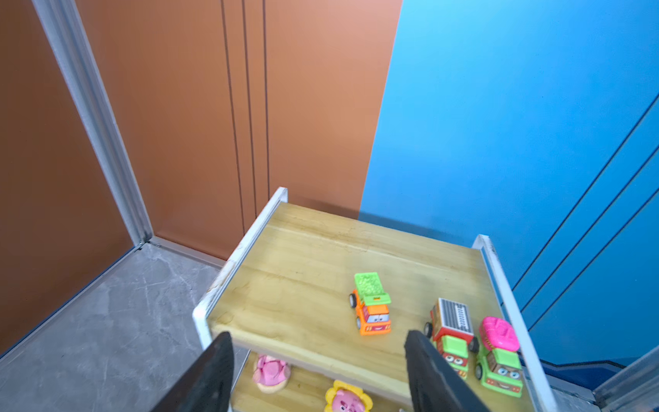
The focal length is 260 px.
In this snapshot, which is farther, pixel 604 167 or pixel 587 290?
pixel 587 290

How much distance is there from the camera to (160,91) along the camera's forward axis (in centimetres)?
50.7

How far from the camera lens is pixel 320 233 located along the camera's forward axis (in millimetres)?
353

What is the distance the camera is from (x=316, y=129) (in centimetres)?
46.2

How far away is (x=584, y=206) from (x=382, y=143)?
0.319 m

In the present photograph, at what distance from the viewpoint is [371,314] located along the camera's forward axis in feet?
0.794

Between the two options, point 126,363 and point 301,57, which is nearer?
point 301,57

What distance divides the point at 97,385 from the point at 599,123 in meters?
0.889

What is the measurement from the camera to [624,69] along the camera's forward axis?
0.318 m

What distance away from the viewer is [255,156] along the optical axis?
0.528 m

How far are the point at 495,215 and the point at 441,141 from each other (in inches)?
6.33

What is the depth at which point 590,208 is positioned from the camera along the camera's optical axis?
415 mm

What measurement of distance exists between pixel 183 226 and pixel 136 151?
218mm

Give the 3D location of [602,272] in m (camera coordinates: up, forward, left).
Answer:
(-0.104, 0.464, -0.461)

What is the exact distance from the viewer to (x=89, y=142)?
57.0cm

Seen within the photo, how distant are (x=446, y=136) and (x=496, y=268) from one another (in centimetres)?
19.9

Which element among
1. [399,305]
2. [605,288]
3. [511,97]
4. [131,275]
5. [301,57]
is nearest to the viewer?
[399,305]

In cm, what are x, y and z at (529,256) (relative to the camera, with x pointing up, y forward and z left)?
(-8.4, 48.5, -35.8)

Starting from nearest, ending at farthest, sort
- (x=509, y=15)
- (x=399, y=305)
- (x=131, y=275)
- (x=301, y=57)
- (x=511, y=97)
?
(x=399, y=305) < (x=509, y=15) < (x=511, y=97) < (x=301, y=57) < (x=131, y=275)

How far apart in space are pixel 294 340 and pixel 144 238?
74.9 cm

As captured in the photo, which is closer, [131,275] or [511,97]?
[511,97]

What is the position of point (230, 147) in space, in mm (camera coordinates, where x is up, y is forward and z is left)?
(116, 534, 209)

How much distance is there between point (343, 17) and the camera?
14.21 inches
